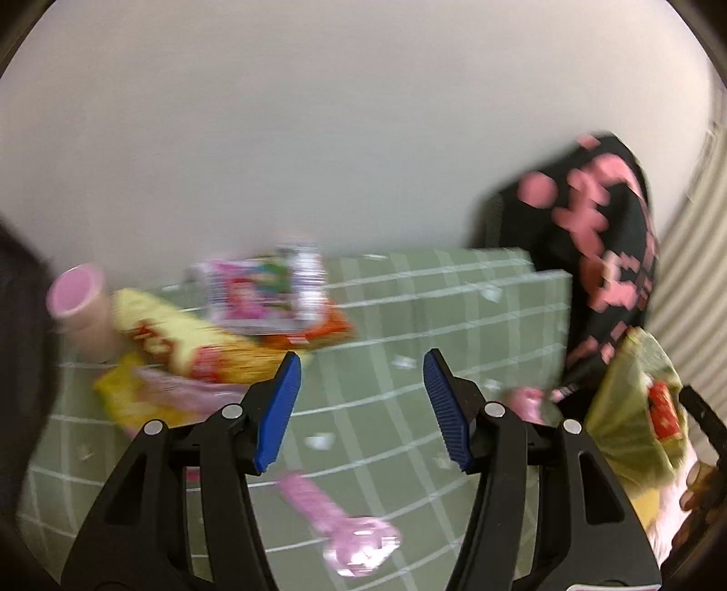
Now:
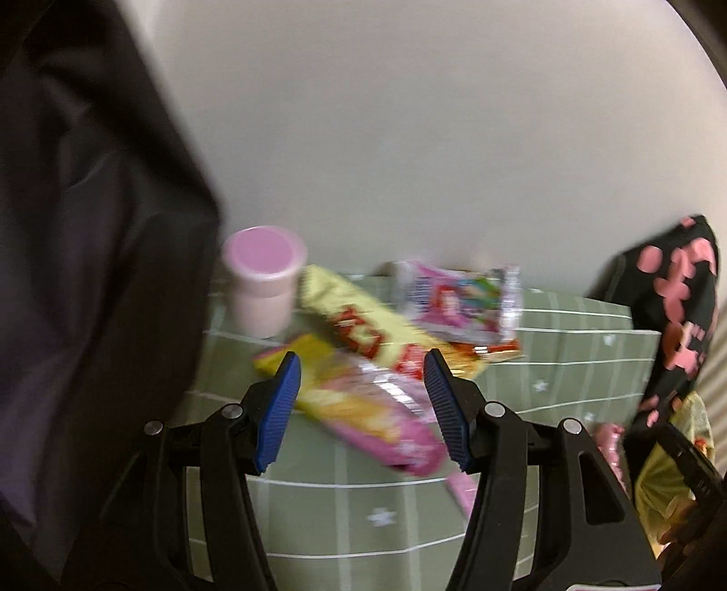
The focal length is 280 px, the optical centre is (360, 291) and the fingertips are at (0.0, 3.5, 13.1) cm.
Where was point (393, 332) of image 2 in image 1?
[184, 337]
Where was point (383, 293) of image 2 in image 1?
[186, 300]
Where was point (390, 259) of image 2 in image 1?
[188, 264]
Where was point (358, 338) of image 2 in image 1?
[152, 349]
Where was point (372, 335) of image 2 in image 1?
[165, 344]
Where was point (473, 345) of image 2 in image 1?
[282, 335]
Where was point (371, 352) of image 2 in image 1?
[166, 361]
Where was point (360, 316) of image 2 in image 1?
[152, 328]
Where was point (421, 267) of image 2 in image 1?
[219, 265]
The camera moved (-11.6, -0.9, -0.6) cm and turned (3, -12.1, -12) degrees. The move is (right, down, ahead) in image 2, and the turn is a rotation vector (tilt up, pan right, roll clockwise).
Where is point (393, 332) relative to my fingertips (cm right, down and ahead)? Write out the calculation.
Same point in image 1: (184, 337)
Lens distortion: too large to triangulate
Estimated depth ≈ 19.6 cm
Right of the camera = (x − centre x) × depth ÷ focal length = (393 − 360) × 19.6 ÷ 280 = 2.3 cm
Down from the camera = (y − centre y) × depth ÷ focal length = (332 − 291) × 19.6 ÷ 280 = 2.9 cm
From the fingertips = (right, down, depth) − fingertips = (2.3, 2.9, 19.6) − (0.0, 3.5, 13.1) = (2.3, -0.6, 6.5) cm
If I closed now, would that point be between the fingertips? no
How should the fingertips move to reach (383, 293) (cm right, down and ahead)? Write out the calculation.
Same point in image 1: (186, 300)
Lens distortion: too large to triangulate
Estimated depth ≈ 24.8 cm
Right of the camera = (x − centre x) × depth ÷ focal length = (383 − 360) × 24.8 ÷ 280 = 2.0 cm
Down from the camera = (y − centre y) × depth ÷ focal length = (293 − 291) × 24.8 ÷ 280 = 0.2 cm
From the fingertips = (right, down, depth) − fingertips = (2.0, 0.2, 24.8) − (0.0, 3.5, 13.1) = (2.0, -3.3, 11.7) cm
If I closed now, would that point be between the fingertips? no
